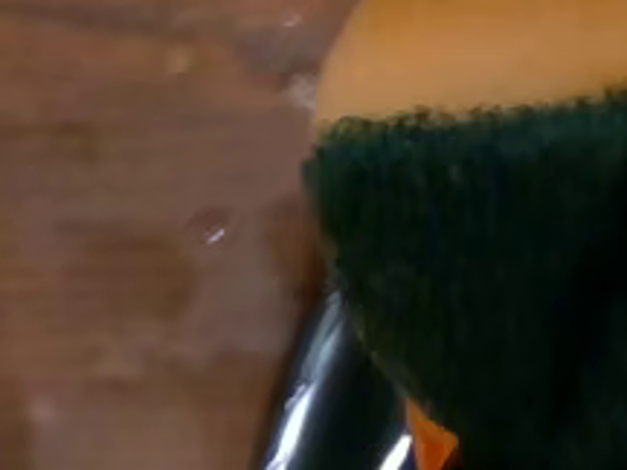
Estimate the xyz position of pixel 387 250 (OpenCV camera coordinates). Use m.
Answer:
(0.006, 0.001, 0.075)

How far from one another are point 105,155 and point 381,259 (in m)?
0.098

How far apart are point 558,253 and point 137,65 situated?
10.2 centimetres

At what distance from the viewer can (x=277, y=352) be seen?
167mm

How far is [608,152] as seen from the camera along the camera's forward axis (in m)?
0.071

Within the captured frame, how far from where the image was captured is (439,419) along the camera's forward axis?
0.076m

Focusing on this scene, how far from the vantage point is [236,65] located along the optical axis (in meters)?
0.154

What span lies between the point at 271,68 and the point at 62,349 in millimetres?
62

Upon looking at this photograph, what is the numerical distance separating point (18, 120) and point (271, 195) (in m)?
0.042

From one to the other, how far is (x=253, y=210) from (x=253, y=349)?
0.024 meters

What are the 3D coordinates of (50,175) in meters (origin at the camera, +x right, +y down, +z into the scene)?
(-0.041, -0.010, 0.168)

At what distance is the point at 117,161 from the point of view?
0.164m

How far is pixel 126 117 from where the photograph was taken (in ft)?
0.530

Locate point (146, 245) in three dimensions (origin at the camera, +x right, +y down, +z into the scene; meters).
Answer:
(-0.026, 0.001, 0.167)

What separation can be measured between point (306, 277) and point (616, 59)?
9.5 centimetres

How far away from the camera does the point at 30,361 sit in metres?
0.179

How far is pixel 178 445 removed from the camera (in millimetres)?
177

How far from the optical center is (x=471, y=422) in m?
0.074
